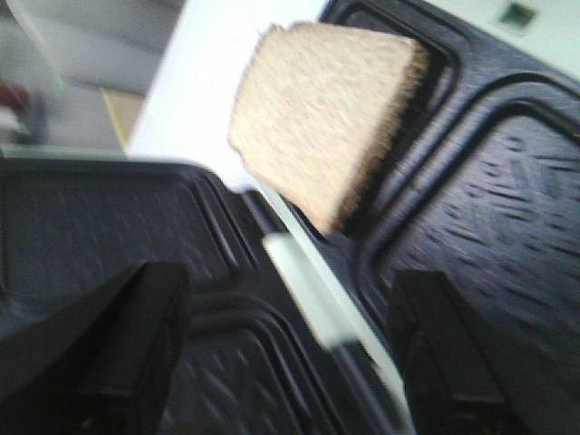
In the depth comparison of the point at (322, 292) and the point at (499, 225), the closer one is the point at (499, 225).
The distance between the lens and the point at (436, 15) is 21.7 centimeters.
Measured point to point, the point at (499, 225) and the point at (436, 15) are 10.5 centimeters apart.
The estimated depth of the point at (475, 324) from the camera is 8.9 centimeters.
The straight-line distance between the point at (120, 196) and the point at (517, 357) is 22.6 centimeters.
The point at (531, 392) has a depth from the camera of 7.1 centimeters.
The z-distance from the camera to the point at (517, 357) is 8.0 centimeters.
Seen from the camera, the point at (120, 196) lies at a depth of 25.6 centimeters.
